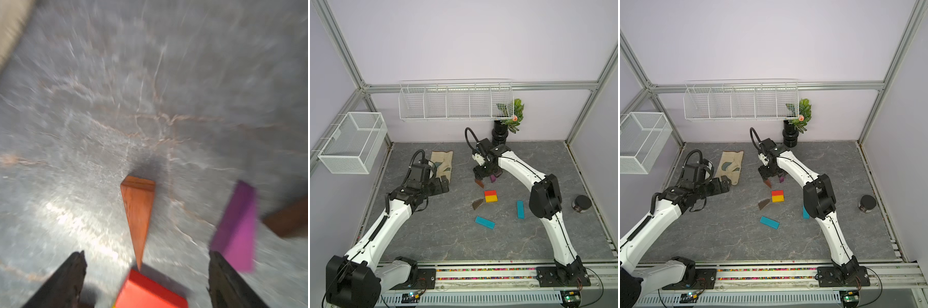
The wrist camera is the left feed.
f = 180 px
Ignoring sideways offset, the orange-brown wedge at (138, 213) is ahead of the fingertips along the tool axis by 4 centimeters.
